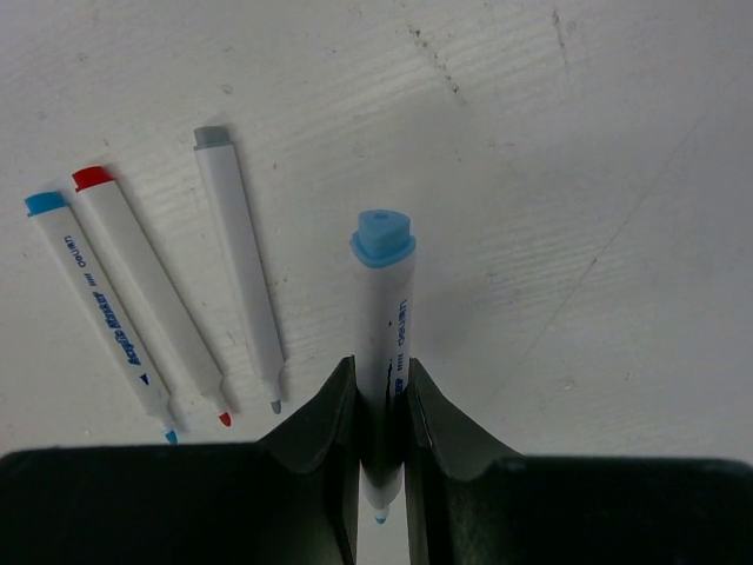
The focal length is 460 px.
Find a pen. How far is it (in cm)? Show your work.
Pixel: (51, 212)
Edges: (38, 193), (174, 426)
Apparent size = sqrt((174 - 38)^2 + (426 - 193)^2) = 270 px
Actual size ≈ 10.6 cm
Distance from the camera = focal length * actual size / apparent size = 460 * 10.6 / 270 = 18.1 cm
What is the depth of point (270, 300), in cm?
17.9
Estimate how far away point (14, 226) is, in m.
0.177
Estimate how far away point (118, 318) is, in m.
0.181
